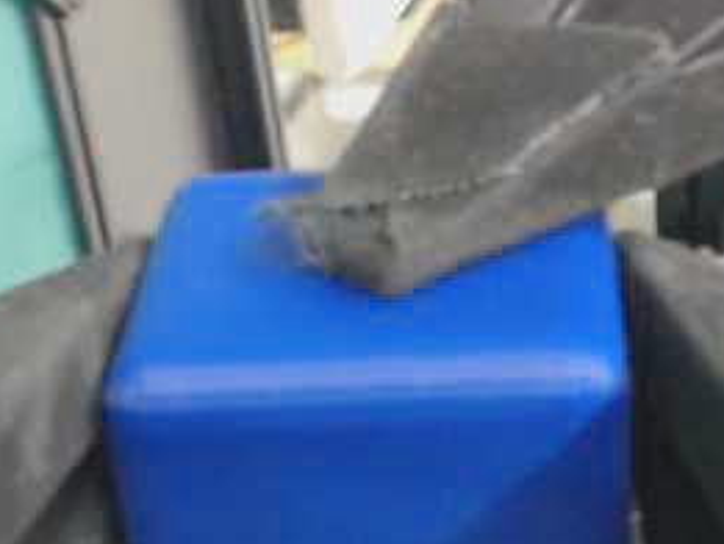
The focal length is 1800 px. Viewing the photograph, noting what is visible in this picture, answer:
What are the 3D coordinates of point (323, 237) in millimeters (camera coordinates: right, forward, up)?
(-3, 140, 3)

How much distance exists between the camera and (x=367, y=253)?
0.136m

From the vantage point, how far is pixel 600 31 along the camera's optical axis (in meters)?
0.148

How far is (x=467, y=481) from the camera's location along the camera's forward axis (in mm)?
130

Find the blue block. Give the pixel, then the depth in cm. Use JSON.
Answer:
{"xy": [367, 492], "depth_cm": 13.0}

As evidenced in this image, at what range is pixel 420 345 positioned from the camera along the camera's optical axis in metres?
0.129

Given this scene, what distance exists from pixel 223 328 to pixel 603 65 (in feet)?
0.123

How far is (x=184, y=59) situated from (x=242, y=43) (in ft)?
0.114

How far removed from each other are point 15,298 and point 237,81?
0.611m

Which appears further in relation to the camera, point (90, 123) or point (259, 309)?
point (90, 123)

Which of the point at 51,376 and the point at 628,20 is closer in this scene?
the point at 51,376

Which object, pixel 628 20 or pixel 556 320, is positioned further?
pixel 628 20

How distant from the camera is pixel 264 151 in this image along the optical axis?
75.5cm

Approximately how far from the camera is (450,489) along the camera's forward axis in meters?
0.130

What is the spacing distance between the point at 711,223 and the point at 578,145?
0.099m

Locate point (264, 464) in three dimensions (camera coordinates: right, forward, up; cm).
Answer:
(-0.7, 12.9, -1.4)

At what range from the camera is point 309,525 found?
0.132m

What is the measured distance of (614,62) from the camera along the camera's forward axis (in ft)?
0.470
